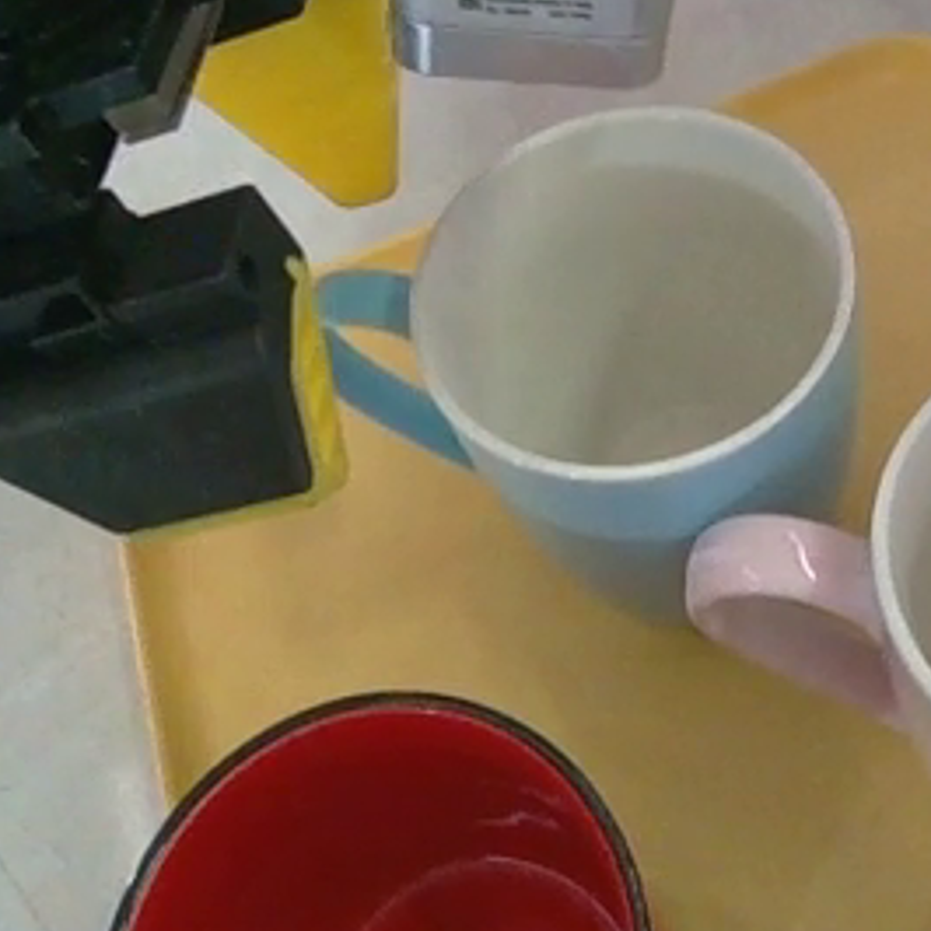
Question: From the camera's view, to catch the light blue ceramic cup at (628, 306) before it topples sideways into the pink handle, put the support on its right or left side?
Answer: Right.

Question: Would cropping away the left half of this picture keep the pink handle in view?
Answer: Yes.

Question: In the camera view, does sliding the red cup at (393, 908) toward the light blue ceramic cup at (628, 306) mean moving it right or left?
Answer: Right.

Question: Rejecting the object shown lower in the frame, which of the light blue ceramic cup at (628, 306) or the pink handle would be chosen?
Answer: The light blue ceramic cup.

